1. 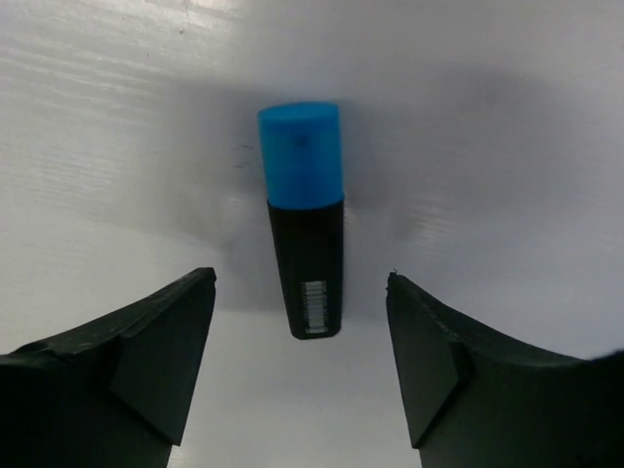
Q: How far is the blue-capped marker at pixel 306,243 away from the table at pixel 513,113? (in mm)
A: Looks like 88 millimetres.
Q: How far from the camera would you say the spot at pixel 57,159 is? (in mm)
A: 136 millimetres, roughly.
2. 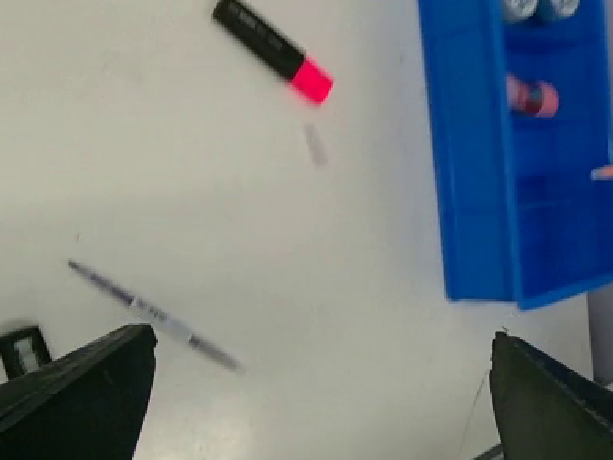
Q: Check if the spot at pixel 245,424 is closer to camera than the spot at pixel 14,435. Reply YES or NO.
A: NO
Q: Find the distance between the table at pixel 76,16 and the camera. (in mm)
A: The camera is 397 millimetres from the table at pixel 76,16.
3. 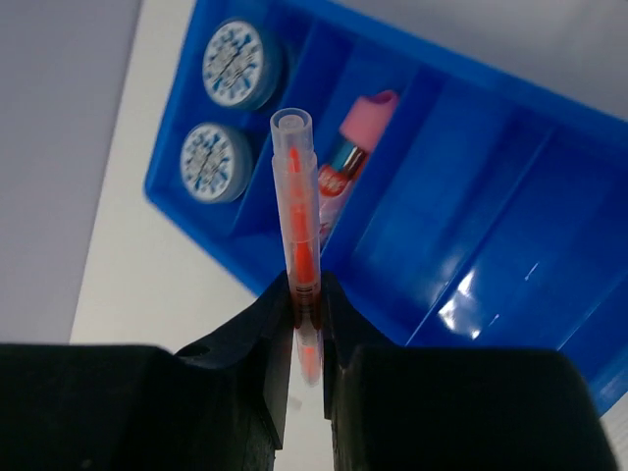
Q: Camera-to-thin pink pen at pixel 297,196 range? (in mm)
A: About 105 millimetres from the camera.
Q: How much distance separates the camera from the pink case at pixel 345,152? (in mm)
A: Approximately 274 millimetres.
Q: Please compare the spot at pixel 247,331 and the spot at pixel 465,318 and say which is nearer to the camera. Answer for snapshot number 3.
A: It looks like the spot at pixel 247,331 is nearer.
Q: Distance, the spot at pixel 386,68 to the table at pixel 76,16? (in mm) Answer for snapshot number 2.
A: I get 267 millimetres.
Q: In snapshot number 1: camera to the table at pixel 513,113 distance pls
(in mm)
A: The depth is 139 millimetres.
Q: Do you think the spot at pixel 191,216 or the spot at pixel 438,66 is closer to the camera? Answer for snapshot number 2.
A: Going with the spot at pixel 191,216.
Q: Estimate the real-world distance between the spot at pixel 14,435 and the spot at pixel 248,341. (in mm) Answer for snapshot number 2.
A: It's about 374 millimetres.
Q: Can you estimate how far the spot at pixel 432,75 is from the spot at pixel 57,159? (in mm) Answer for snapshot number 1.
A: It comes to 133 millimetres.
